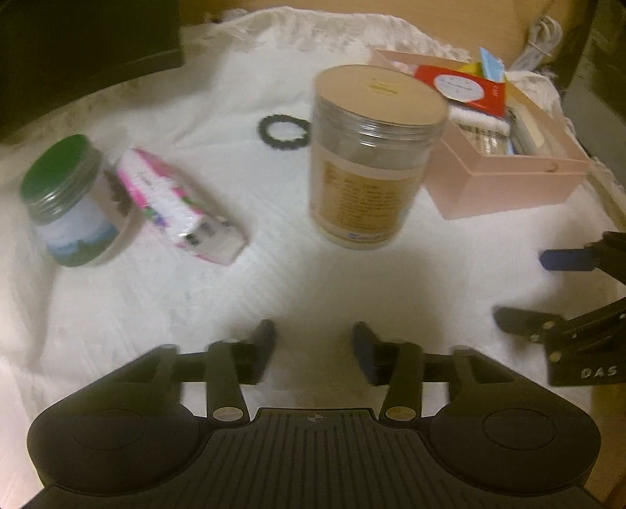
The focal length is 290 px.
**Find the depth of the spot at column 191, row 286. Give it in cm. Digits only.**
16.7

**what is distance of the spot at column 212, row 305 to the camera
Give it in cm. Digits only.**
16.1

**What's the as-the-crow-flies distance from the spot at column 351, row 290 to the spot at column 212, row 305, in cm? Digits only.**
8.2

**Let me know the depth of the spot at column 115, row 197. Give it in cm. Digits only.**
16.4

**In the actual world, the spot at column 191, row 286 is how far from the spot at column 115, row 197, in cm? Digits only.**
8.7

